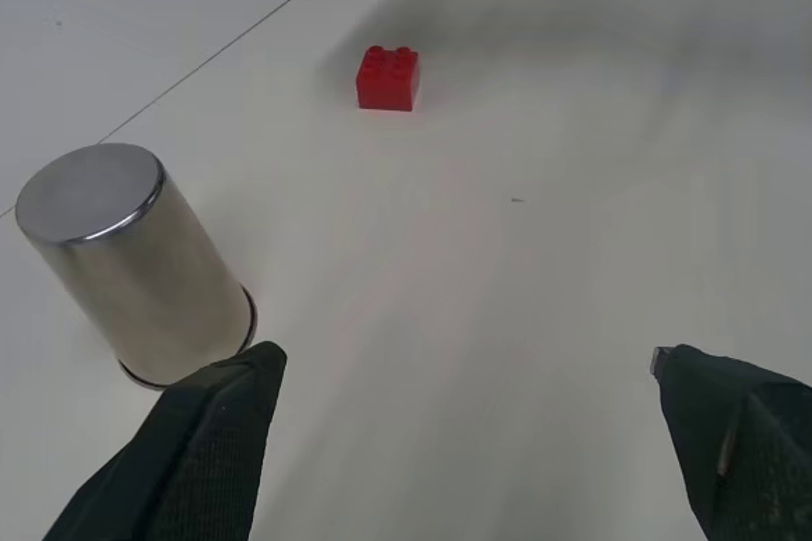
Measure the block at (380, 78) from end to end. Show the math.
True size: about 3.1 cm
Edges: (357, 77), (418, 80)
Apparent size = sqrt((418 - 357)^2 + (80 - 77)^2) = 61 px
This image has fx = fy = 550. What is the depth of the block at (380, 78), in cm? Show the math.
Depth = focal length * true size / apparent size = 550 * 3.1 / 61 = 28.0 cm
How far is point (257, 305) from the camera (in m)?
0.221
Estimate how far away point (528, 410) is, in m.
0.188
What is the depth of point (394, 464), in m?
0.181
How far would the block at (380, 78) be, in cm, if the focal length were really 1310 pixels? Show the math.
Depth = focal length * true size / apparent size = 1310 * 3.1 / 61 = 66.6 cm
